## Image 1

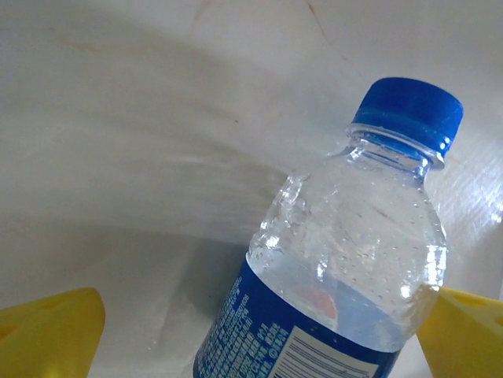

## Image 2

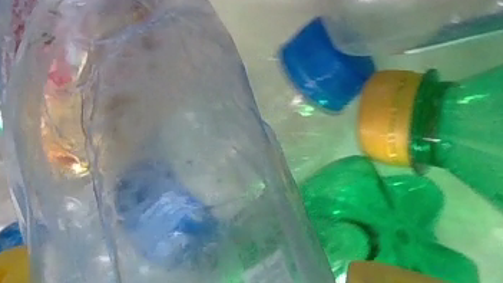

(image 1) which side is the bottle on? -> Right.
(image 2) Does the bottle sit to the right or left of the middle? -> Left.
